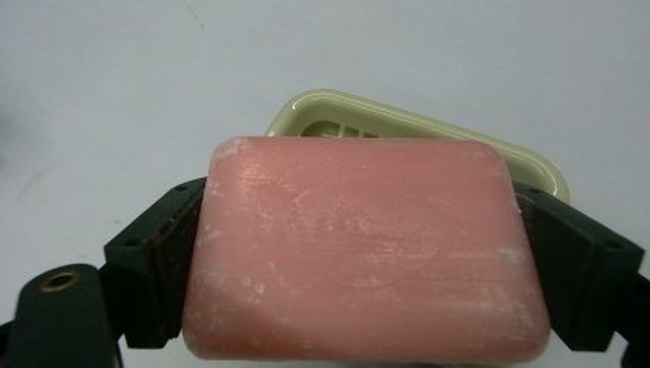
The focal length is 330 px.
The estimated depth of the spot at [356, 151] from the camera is 8.0 cm.
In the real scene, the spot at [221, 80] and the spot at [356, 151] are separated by 16.6 cm, point to point.
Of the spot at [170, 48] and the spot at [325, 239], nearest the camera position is the spot at [325, 239].
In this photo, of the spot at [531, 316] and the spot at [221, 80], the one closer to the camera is the spot at [531, 316].
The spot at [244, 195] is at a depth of 7.4 cm.
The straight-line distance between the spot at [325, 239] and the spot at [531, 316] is 4.1 cm.
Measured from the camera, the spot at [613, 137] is 16.2 cm away.
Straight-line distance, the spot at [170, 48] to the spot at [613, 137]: 27.4 cm.
